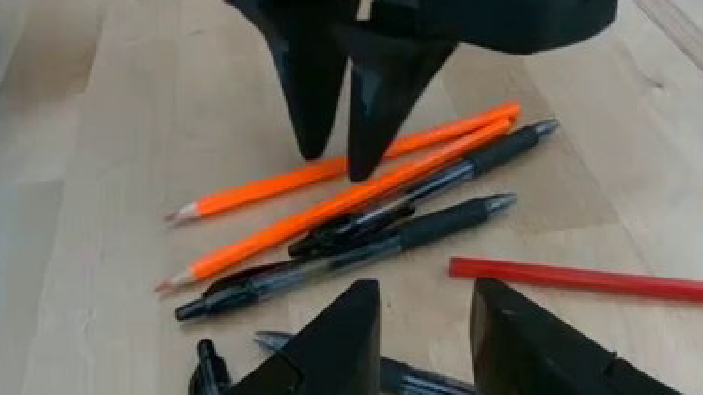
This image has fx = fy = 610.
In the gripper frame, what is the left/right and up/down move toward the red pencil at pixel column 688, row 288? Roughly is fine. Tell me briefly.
Go 11 cm to the right and 5 cm down.

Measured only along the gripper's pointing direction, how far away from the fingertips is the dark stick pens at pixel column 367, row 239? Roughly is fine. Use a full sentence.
Looking down the gripper's axis, the fingertips are behind the dark stick pens at pixel column 367, row 239 by 12 cm.

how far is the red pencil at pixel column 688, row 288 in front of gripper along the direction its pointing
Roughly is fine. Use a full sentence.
Projected onto the approach axis, the distance from the fingertips to the red pencil at pixel column 688, row 288 comes to 11 cm.

